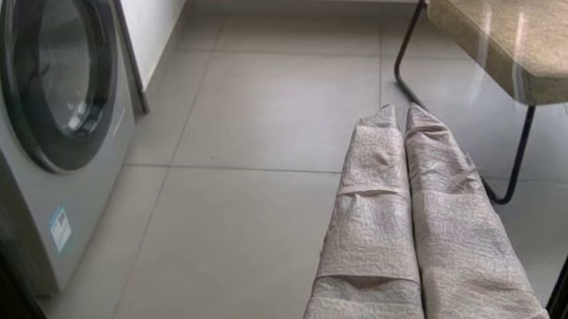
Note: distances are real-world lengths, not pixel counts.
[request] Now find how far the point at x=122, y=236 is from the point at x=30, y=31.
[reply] 56 centimetres
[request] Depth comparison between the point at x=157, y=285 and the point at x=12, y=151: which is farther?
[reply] The point at x=157, y=285
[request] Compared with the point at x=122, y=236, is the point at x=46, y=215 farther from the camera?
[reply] Nope
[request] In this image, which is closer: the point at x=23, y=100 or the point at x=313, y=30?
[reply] The point at x=23, y=100
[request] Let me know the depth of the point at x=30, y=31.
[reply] 118 centimetres
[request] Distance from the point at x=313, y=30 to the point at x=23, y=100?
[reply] 115 centimetres
